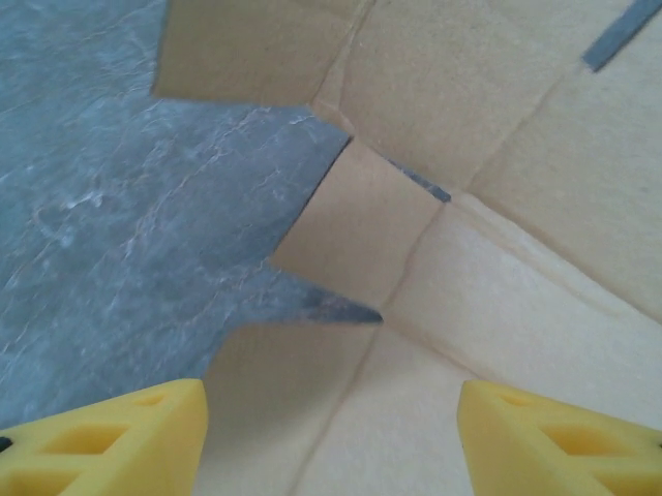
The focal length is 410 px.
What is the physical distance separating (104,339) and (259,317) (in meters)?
0.076

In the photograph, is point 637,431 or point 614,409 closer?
point 637,431

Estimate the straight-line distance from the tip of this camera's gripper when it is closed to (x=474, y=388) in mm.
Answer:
32

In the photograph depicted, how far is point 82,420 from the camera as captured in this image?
0.072 m

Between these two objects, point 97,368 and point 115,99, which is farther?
point 115,99

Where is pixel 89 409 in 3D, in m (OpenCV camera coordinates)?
(-0.044, 0.030, 0.075)

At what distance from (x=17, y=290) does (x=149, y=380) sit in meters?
0.082

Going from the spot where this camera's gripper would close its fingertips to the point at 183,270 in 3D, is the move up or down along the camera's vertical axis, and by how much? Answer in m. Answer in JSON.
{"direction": "up", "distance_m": 0.024}

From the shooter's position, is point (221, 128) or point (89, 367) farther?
point (221, 128)

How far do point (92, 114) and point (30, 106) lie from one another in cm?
3.5

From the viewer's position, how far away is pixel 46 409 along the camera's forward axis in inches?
7.52

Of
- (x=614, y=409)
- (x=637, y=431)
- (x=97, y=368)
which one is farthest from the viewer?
(x=97, y=368)

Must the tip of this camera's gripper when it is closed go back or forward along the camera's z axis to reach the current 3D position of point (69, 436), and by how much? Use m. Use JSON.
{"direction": "back", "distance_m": 0.024}

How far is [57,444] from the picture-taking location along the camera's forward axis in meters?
0.066

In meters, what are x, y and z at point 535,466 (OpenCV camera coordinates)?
(0.032, 0.033, 0.061)

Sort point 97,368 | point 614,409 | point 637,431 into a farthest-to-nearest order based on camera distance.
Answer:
1. point 97,368
2. point 614,409
3. point 637,431

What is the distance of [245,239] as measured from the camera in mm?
208

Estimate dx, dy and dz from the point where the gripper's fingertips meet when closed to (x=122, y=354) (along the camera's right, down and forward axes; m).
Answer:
(-0.100, 0.017, 0.103)

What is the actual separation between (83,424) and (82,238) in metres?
0.163

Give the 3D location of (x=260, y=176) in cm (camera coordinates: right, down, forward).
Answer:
(-3.5, -3.8, 21.4)

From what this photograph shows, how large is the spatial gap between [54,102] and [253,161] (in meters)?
0.116

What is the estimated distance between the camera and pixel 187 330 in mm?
199

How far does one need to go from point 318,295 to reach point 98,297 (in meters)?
0.109

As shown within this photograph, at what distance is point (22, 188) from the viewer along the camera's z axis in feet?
0.694

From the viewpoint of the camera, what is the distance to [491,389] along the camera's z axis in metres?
0.083

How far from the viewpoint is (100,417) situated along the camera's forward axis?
0.072 meters

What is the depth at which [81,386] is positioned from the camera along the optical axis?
0.633 ft
